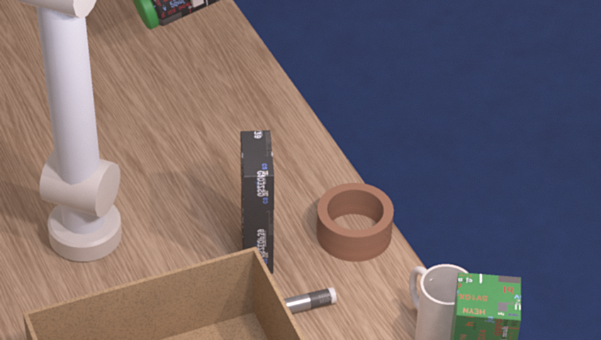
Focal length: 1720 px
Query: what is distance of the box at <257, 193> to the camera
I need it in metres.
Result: 2.2
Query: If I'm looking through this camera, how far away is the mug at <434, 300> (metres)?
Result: 2.1
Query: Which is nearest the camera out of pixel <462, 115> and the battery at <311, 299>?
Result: battery at <311, 299>
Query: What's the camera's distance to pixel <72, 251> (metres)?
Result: 2.3
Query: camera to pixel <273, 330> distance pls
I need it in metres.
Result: 2.1
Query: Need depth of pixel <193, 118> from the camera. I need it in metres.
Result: 2.5
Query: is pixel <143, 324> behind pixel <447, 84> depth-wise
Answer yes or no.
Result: no
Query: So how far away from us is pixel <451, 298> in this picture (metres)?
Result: 2.2
